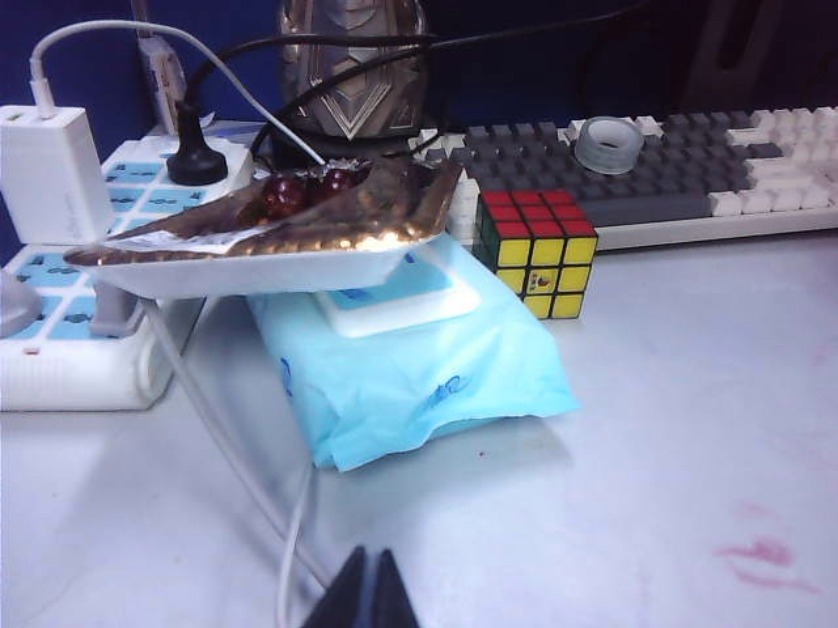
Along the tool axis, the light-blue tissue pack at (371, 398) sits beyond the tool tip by 5 in.
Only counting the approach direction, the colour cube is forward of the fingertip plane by 9 in.
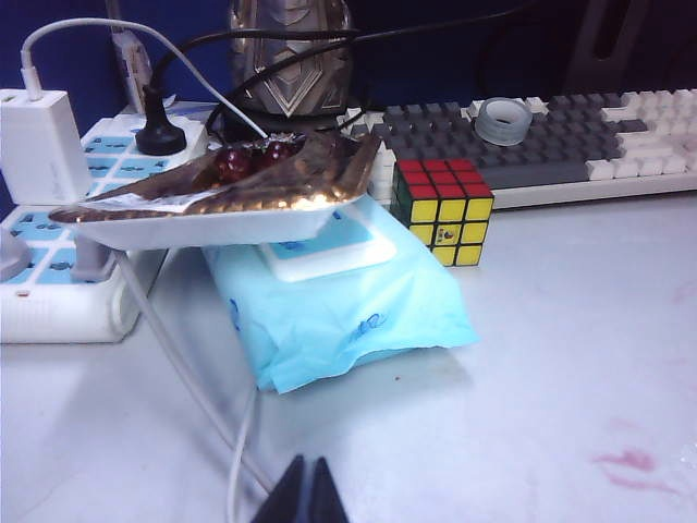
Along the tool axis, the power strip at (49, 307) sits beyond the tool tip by 6 in.
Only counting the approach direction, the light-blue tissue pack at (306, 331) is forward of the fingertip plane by 5 in.
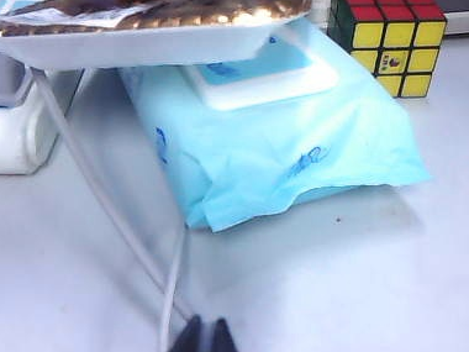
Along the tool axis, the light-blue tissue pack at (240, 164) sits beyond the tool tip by 5 in.
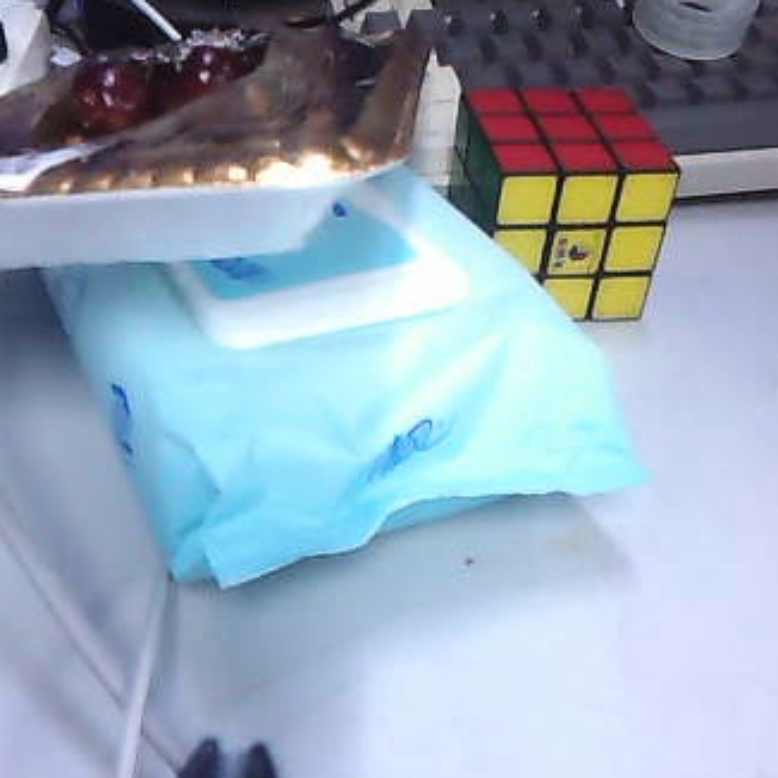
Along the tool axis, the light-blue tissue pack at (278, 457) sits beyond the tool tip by 5 in.
